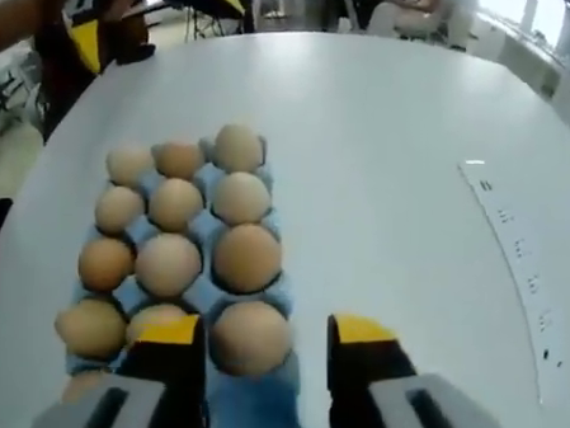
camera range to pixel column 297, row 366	0.125 metres.
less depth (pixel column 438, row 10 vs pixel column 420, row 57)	Pixel column 420, row 57.
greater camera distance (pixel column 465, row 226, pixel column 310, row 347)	Pixel column 465, row 226.
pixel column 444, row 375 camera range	0.139 metres.
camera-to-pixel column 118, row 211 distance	0.160 metres.
